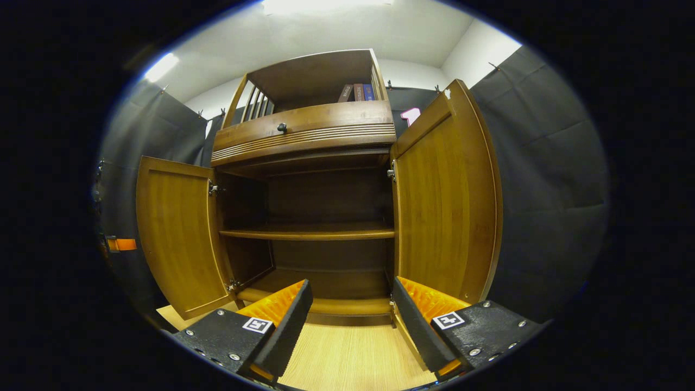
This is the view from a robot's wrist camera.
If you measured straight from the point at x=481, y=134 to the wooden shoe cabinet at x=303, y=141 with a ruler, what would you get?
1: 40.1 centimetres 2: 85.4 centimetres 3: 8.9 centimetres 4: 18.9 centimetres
1
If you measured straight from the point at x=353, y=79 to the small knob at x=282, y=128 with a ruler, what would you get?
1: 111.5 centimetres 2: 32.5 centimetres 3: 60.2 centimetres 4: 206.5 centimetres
3
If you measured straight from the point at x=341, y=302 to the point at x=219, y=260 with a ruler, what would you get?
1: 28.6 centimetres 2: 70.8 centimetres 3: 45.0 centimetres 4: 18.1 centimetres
3
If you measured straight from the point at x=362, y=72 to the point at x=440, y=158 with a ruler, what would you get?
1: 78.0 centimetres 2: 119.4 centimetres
1
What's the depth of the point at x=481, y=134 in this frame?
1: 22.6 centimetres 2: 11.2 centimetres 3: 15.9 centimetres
2
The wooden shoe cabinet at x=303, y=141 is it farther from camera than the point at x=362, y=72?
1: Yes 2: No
2
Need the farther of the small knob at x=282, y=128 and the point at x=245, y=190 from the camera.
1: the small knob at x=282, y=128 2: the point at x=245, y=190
2
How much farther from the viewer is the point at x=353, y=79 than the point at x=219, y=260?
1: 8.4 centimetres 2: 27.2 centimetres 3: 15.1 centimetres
2
